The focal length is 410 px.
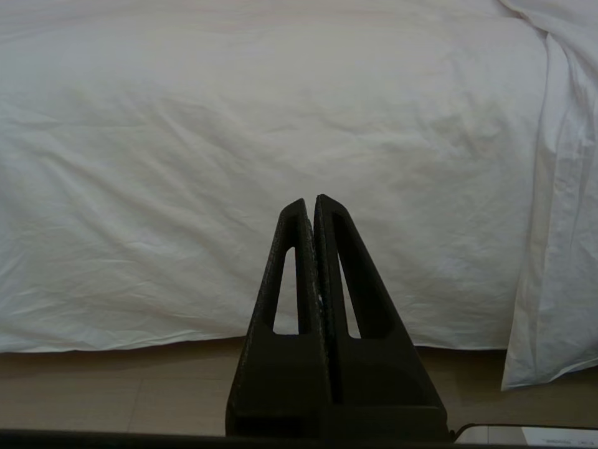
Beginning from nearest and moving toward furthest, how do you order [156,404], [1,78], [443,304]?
[1,78] → [443,304] → [156,404]

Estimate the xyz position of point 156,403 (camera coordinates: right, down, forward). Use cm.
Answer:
(-27.6, 34.4, 76.3)

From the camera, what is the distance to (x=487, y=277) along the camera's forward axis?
589mm

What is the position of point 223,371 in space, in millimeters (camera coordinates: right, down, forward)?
(-154, 297, 809)

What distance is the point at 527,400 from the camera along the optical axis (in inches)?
31.53

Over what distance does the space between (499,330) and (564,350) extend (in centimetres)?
8.7

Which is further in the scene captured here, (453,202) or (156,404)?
(156,404)

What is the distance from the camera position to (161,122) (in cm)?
51.0

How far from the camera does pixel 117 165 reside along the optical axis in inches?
20.39

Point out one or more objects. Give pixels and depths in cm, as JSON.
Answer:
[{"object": "floor", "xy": [63, 393], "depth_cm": 76.6}]

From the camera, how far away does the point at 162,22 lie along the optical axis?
58.5 centimetres

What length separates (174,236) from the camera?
1.816 feet

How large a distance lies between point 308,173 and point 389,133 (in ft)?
0.371

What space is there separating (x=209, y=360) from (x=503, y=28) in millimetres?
770

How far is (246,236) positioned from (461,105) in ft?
1.054

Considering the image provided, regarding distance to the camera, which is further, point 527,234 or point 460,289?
point 460,289

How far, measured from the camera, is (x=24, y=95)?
0.501 meters

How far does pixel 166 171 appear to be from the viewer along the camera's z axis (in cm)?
52.4
